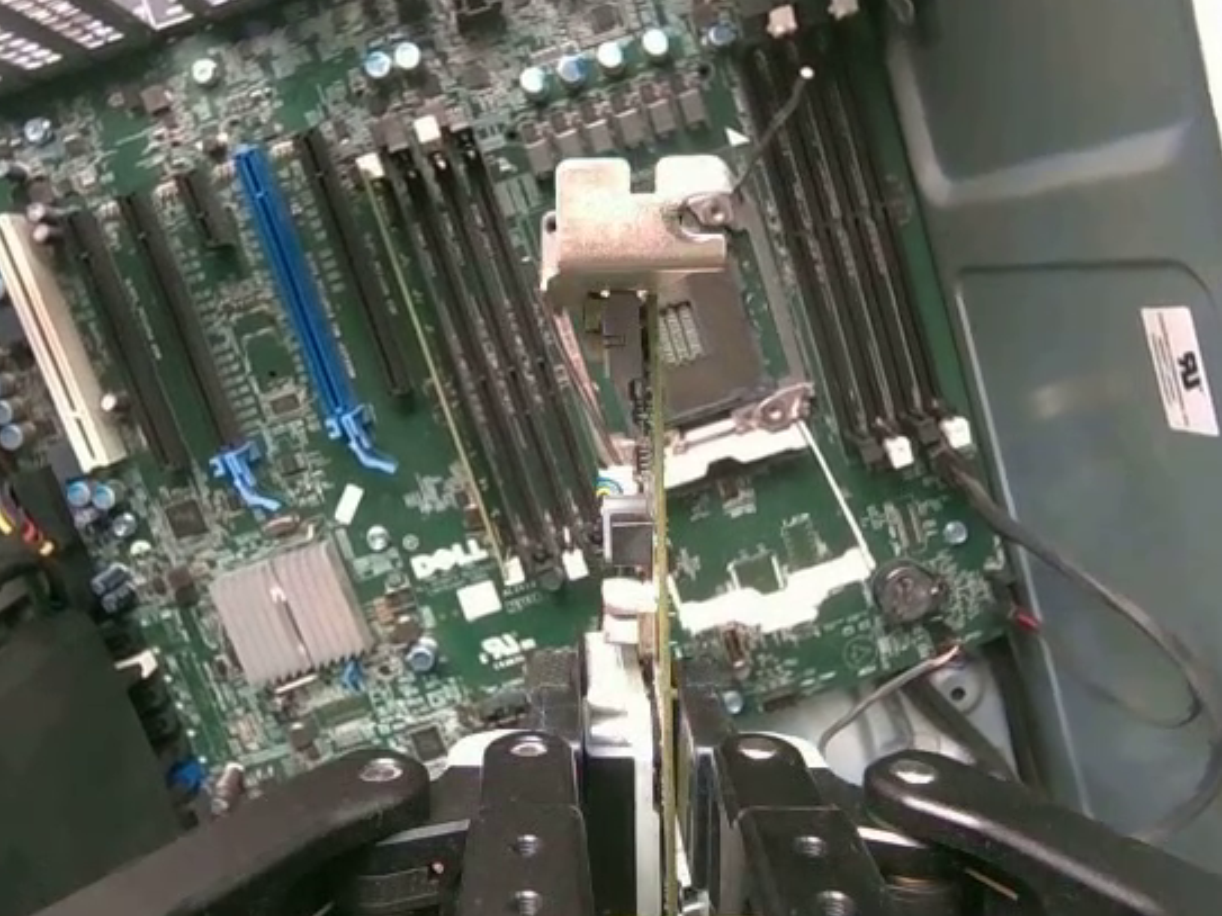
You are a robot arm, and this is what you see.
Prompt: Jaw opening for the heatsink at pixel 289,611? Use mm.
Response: 46 millimetres.

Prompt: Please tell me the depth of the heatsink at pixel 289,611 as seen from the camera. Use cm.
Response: 30.3 centimetres.

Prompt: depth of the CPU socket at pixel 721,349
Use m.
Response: 0.302 metres.

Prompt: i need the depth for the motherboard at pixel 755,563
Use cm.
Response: 31.6 centimetres.

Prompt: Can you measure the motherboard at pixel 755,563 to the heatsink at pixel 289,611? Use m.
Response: 0.163 metres.

